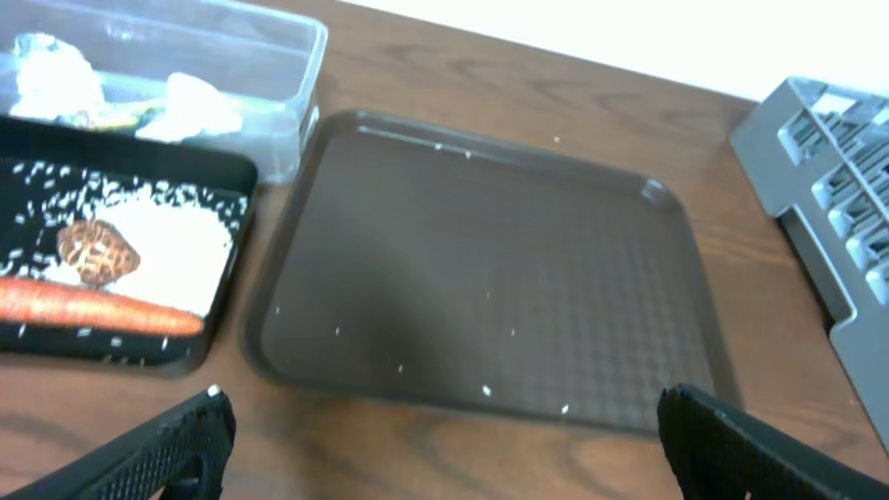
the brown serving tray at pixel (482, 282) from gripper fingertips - 31 cm.
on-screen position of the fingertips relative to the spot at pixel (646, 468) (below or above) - Above.
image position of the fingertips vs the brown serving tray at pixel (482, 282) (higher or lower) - Lower.
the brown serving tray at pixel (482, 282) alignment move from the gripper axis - Right 3 cm and down 13 cm.
